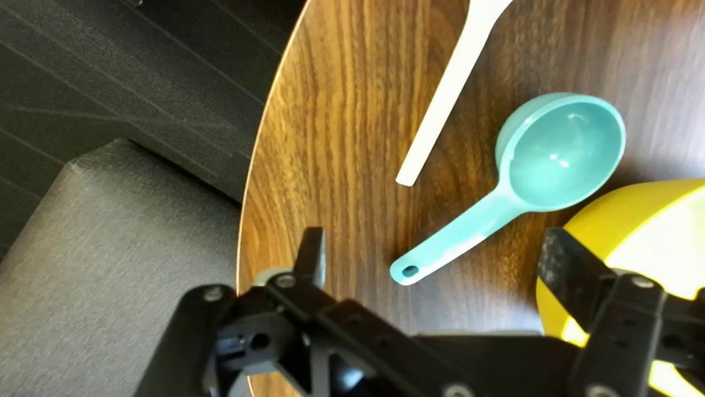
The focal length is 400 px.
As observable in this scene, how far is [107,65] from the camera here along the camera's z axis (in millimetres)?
1171

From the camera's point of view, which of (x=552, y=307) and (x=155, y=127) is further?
(x=155, y=127)

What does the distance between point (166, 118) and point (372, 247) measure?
1.215m

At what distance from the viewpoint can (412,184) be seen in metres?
0.230

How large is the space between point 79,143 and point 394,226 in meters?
1.332

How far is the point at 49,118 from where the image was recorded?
46.85 inches

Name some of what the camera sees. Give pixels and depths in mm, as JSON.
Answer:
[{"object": "blue spoon", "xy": [509, 198], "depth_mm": 212}]

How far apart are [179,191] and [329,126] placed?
0.973 metres

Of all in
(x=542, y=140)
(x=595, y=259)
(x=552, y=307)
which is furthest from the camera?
(x=552, y=307)

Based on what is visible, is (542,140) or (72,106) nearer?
(542,140)

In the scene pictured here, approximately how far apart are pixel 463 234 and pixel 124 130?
1302mm

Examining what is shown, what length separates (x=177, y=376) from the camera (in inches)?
3.19

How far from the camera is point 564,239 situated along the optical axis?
144 mm

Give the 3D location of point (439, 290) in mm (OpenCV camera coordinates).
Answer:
(56, 60, 266)

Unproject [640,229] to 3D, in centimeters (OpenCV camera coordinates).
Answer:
(14.2, 1.5, 20.1)

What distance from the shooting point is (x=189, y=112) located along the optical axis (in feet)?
4.169

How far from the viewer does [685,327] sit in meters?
0.110

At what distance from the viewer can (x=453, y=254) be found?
238mm
